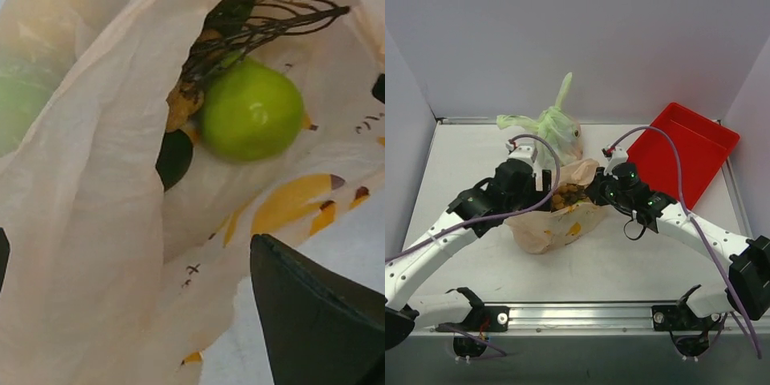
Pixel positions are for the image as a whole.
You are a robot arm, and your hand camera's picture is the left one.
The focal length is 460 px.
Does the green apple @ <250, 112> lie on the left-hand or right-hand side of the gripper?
right

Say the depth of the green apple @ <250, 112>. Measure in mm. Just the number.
298

